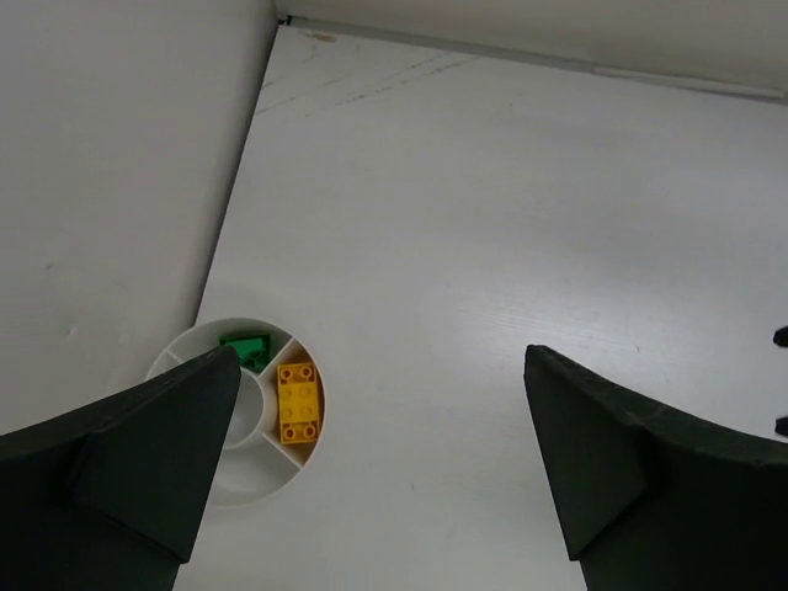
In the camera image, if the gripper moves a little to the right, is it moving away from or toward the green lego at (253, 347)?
away from
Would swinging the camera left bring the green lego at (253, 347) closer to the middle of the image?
yes
